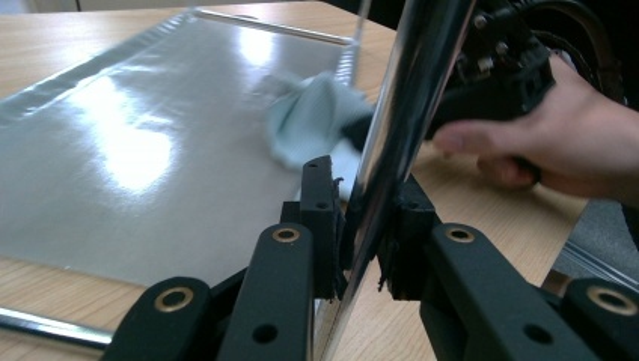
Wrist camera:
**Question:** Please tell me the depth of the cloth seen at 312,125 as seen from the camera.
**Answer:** roughly 25.6 centimeters

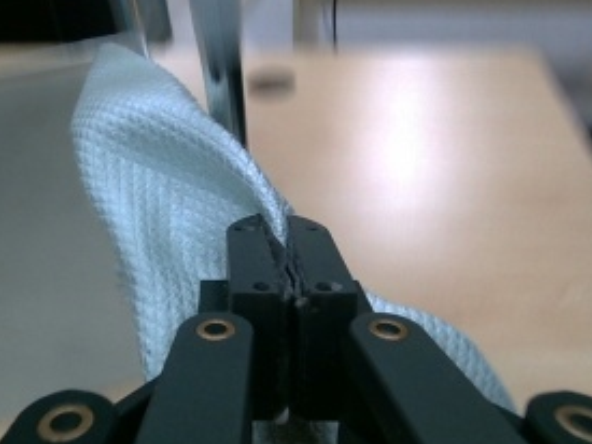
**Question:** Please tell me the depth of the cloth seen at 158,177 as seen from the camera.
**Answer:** roughly 11.8 centimeters

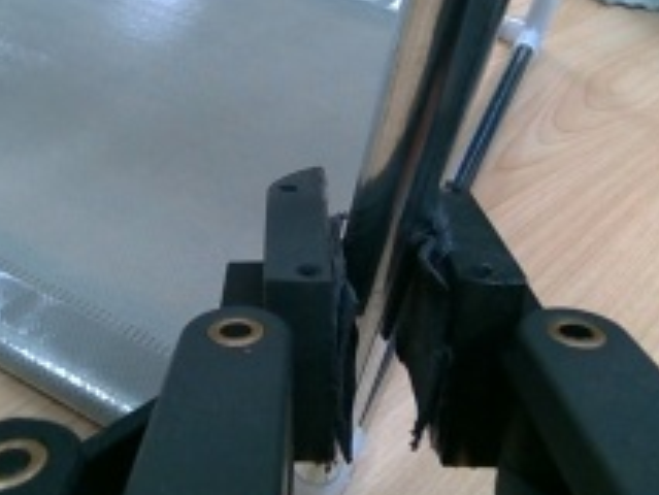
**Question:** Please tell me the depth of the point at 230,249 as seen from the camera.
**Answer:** roughly 19.9 centimeters

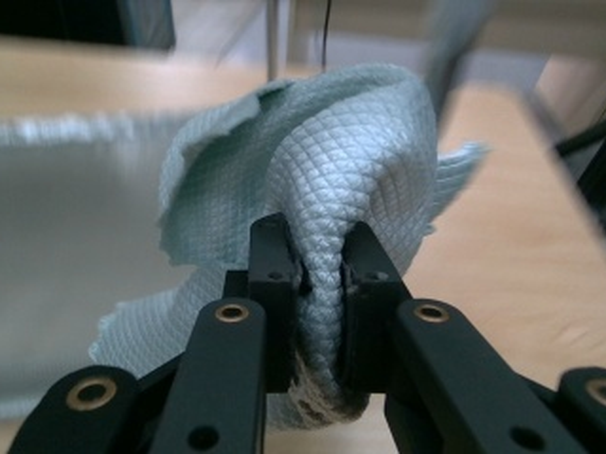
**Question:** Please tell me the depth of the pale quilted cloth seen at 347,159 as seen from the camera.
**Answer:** roughly 8.9 centimeters

